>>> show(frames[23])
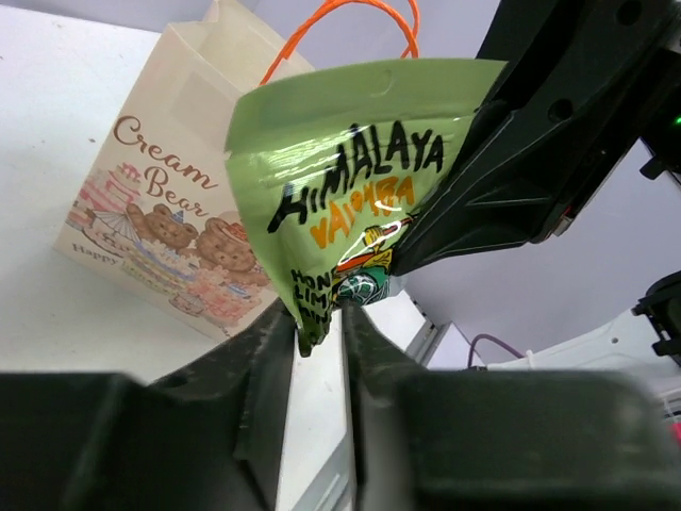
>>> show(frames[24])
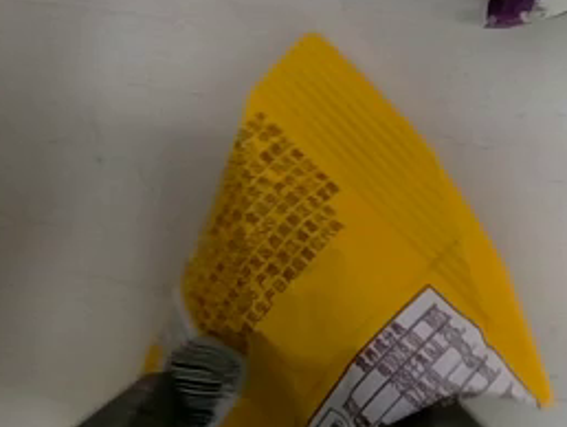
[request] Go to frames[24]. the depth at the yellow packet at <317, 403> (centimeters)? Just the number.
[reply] 12.8
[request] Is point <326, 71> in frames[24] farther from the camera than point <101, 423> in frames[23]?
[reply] yes
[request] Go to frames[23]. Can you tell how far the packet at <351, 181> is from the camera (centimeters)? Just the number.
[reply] 12.3
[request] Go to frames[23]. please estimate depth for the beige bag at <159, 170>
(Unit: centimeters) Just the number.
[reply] 32.3
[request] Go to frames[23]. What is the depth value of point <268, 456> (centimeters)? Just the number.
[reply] 8.9
